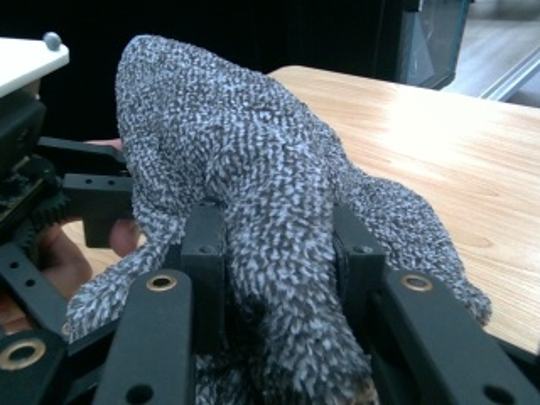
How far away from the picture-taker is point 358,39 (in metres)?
1.359

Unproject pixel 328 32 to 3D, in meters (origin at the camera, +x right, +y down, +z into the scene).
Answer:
(0.213, -0.629, 1.381)

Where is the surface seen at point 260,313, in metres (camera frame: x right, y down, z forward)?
(-0.002, 0.023, 0.075)

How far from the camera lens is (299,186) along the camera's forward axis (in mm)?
89

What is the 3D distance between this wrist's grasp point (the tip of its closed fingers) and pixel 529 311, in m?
0.220

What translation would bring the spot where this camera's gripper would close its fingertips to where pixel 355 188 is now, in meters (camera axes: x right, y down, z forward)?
(0.031, -0.011, 0.018)

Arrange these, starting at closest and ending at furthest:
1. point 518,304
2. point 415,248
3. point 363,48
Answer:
1. point 415,248
2. point 518,304
3. point 363,48

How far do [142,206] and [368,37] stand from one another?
1411mm

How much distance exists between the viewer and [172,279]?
0.228 feet

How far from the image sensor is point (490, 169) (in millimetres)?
363

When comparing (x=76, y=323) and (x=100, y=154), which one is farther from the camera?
(x=100, y=154)

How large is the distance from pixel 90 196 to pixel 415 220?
0.500ft

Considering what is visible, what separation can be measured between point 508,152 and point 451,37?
5.146ft

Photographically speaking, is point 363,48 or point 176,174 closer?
point 176,174

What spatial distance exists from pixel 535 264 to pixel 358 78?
0.381 metres

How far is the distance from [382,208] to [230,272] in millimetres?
63

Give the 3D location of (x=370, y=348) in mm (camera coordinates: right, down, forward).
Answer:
(21, 30, 78)

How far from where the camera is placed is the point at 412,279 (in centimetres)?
7.4

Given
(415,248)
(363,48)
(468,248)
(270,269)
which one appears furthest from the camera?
(363,48)

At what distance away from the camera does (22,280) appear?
0.136m

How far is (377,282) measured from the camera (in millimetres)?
79

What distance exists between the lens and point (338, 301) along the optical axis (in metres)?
0.079

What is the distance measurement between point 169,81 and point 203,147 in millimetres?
39

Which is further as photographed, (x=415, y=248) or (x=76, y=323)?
(x=415, y=248)

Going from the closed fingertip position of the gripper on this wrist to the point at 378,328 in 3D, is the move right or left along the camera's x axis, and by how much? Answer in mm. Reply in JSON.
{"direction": "right", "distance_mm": 23}

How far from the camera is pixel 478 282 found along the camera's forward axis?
26.5 centimetres

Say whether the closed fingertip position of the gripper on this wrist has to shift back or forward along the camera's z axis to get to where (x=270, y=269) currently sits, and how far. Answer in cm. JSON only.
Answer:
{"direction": "back", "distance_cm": 3.7}
